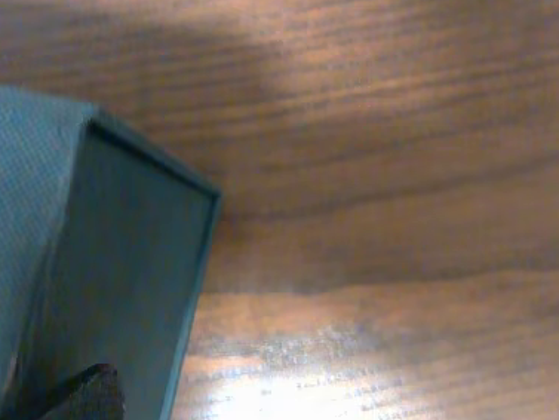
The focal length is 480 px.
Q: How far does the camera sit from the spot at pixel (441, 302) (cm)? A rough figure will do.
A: 15 cm.
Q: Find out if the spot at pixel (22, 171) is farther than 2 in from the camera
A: Yes.
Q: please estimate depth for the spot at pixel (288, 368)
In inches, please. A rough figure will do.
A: 6 in.
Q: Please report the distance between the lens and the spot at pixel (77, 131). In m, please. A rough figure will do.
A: 0.09 m.
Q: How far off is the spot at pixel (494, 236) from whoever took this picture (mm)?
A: 151 mm.
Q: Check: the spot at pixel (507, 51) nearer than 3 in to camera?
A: No.
